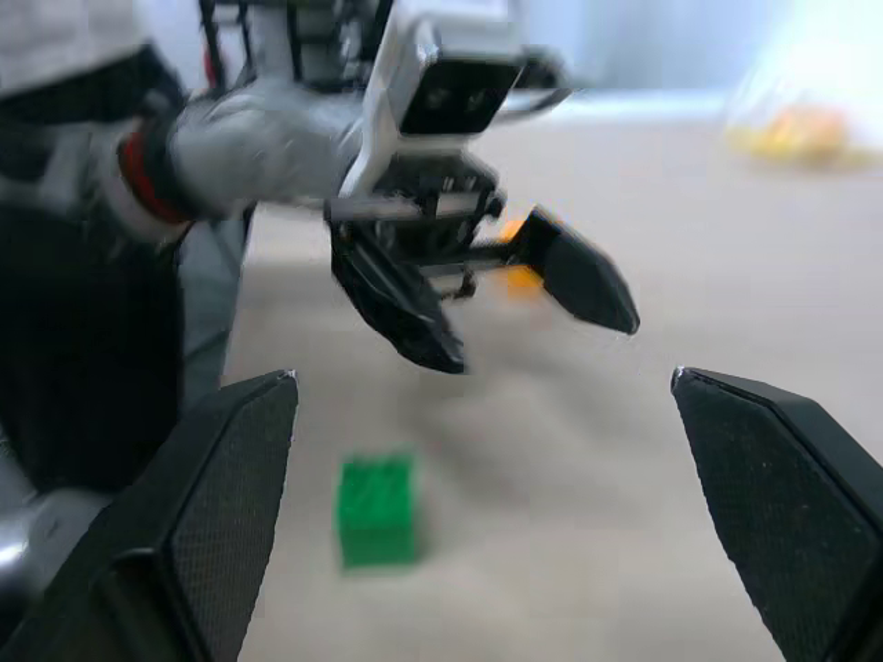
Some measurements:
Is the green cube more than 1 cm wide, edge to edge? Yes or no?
yes

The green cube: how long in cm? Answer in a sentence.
I make the green cube about 4.2 cm.

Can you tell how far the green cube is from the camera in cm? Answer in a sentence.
It's about 19.8 cm away.

